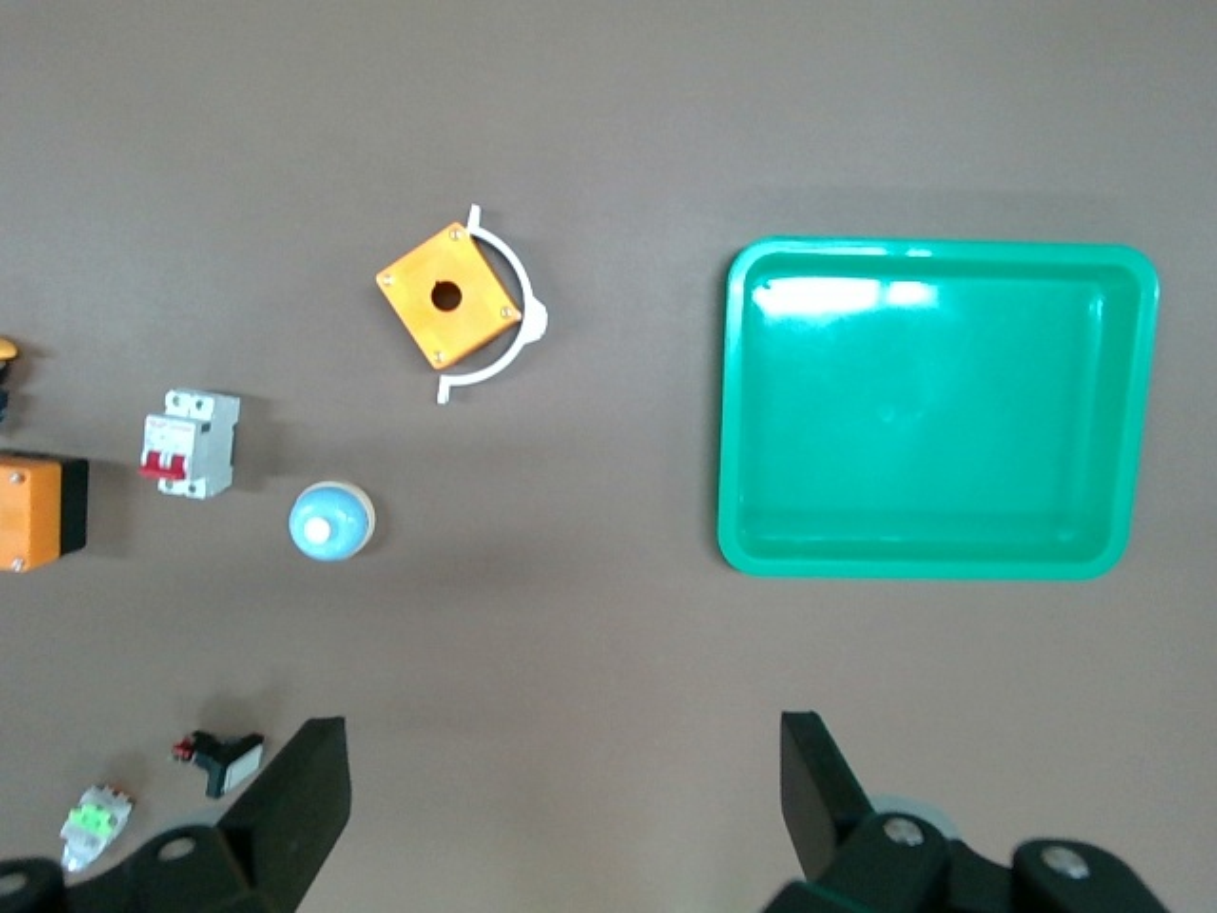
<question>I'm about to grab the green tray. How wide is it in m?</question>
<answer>0.33 metres</answer>
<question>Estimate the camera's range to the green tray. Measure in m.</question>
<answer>0.59 metres</answer>
